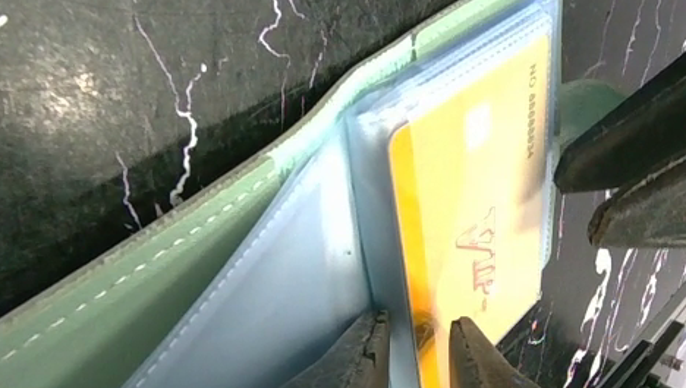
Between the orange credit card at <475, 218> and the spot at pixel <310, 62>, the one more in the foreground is the spot at pixel <310, 62>.
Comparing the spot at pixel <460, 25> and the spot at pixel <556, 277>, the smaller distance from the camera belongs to the spot at pixel <460, 25>.
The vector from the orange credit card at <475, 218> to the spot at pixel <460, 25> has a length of 4.3 centimetres.
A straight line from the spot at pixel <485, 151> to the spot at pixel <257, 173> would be 6.0 centimetres long.
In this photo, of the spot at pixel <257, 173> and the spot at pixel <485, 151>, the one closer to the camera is the spot at pixel <257, 173>.
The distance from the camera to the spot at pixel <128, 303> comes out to 8.9 centimetres.
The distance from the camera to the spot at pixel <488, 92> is 13.4 centimetres.
